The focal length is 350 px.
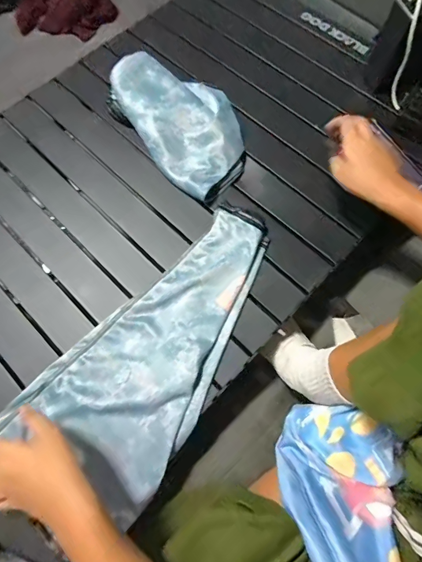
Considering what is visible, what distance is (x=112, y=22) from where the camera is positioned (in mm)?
1317

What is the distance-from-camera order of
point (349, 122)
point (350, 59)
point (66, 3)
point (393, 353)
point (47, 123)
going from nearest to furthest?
point (393, 353) → point (349, 122) → point (47, 123) → point (350, 59) → point (66, 3)

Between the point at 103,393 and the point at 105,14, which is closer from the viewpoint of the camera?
the point at 103,393

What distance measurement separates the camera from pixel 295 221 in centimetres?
52.7

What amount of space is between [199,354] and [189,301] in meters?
0.074

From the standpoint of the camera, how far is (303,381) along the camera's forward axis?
47.5 cm

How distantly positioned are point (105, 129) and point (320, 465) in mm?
588

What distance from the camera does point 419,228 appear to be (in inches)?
16.18

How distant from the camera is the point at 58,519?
0.304 metres

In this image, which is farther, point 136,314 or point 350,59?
point 350,59

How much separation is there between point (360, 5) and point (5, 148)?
1105 millimetres

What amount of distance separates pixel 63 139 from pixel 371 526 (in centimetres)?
68.1

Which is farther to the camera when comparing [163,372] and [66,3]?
[66,3]

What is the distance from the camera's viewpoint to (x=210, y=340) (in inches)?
17.98

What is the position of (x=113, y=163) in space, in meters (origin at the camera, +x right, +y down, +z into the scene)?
(-0.159, -0.190, 0.563)

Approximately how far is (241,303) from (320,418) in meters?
0.176

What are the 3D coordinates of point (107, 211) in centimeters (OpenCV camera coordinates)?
(-16.1, -10.9, 53.8)

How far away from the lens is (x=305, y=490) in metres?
0.401

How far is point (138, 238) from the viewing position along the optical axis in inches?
20.57

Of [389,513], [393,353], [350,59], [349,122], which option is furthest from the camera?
[350,59]

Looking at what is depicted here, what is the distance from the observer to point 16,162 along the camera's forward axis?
568 mm

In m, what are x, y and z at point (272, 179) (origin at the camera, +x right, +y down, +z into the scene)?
(0.097, -0.160, 0.549)

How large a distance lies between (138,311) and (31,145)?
0.350m
